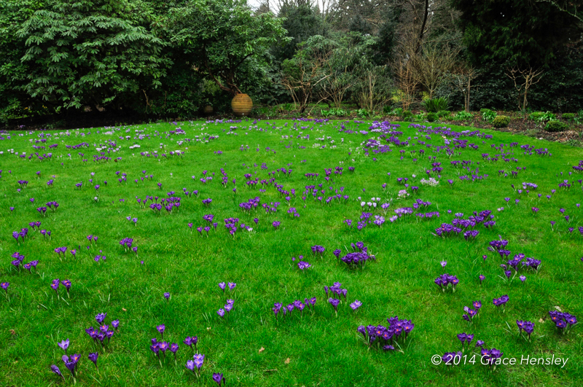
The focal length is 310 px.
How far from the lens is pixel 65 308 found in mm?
3121

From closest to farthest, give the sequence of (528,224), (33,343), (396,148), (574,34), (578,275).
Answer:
(33,343) < (578,275) < (528,224) < (396,148) < (574,34)

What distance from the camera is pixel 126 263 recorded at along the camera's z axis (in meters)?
3.91

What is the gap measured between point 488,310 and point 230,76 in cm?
2027

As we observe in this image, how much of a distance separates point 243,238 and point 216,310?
153cm

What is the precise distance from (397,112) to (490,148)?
30.4 feet

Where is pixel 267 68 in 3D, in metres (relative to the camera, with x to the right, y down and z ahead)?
(-1.96, -10.38, 25.80)

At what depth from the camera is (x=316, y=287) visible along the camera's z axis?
3498mm

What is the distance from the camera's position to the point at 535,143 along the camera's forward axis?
1049 cm

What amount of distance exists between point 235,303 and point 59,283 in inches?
76.5

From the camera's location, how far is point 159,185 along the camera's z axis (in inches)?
251

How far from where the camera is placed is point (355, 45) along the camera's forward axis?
25.0 meters

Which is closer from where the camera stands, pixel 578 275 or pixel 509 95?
pixel 578 275

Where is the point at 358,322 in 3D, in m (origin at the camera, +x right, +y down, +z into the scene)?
(0.64, 1.23, 2.97)

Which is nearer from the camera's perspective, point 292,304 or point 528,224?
point 292,304

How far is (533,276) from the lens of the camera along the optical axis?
3.52 m

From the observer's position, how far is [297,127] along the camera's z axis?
13.9 m

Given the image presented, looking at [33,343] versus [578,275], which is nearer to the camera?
[33,343]

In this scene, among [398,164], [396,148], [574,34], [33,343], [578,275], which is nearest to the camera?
[33,343]

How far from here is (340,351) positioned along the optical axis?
2.63 metres

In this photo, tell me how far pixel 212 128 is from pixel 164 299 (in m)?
11.5

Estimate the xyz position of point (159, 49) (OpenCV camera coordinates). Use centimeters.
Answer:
(-721, -782, 1697)

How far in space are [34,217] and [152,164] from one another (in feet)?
11.8
